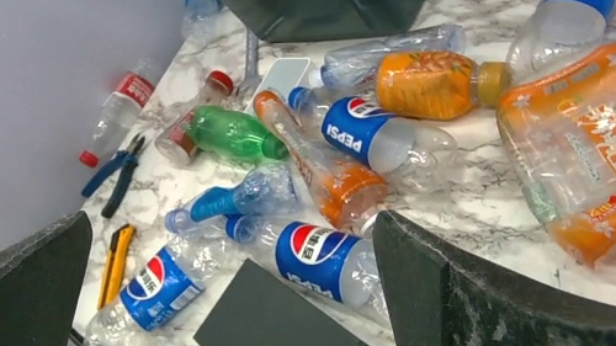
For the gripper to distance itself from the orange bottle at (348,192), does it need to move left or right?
left
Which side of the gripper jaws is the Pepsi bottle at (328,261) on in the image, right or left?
right
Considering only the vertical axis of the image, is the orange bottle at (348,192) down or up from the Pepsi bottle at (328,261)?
up
